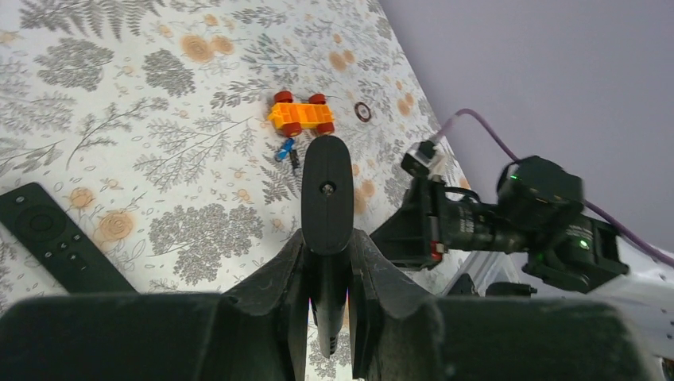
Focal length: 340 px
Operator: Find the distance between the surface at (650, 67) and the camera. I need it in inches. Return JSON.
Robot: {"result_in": 22.5}
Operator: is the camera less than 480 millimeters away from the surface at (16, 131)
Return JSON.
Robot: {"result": true}
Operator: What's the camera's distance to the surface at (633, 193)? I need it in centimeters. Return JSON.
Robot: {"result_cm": 65.1}
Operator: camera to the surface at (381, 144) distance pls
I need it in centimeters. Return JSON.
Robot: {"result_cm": 64.5}
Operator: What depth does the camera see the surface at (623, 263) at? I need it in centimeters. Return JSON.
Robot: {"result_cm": 35.8}
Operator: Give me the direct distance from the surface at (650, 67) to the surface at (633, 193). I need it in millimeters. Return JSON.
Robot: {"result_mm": 231}
